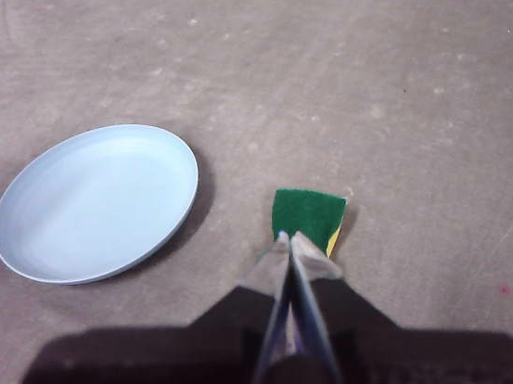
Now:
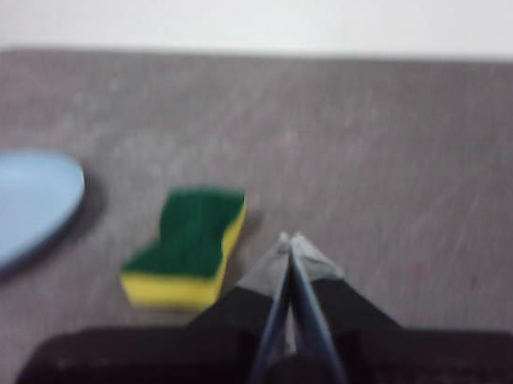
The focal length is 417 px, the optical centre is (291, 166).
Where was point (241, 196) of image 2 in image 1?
[343, 204]
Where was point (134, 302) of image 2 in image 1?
hidden
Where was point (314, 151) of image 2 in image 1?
[404, 133]
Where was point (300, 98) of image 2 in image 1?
[386, 55]
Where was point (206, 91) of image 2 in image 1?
[287, 38]
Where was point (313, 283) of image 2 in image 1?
on the gripper
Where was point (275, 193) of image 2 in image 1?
[367, 185]
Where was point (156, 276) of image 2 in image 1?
hidden
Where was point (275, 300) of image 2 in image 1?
on the gripper
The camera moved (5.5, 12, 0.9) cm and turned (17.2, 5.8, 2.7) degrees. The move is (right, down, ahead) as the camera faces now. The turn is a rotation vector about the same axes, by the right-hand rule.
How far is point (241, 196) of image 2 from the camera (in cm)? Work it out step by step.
Same point in image 1: (343, 204)
Lens distortion: small
Without the rotation = (343, 204) rotated by (-17.2, -5.8, -2.7) degrees = (307, 335)
Parallax in y = 335 - 196 = 139 px
Pixels from centre = 335 - 166 = 169 px
Depth = (focal length · move down - pixels from centre · move ahead) / parallax = (417 · 12 - 169 · 0.9) / 139 = (5004 - 152.1) / 139 = 4851.9 / 139 = 34.9 cm
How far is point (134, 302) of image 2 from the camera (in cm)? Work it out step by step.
Same point in image 1: hidden, so can't triangulate
Depth by eye ≈ 29.8 cm
